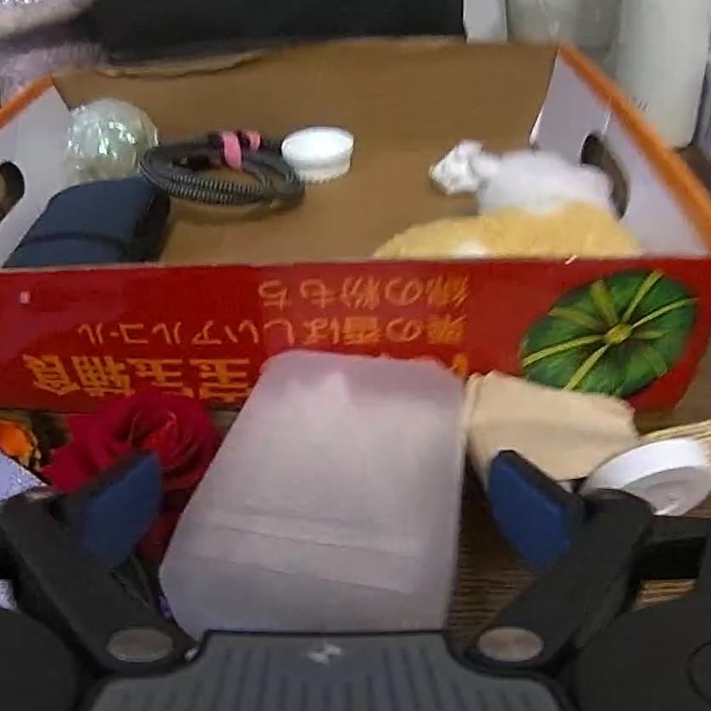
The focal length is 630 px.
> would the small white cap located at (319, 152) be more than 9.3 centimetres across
no
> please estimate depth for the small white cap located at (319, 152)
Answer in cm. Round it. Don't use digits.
thirty-six centimetres
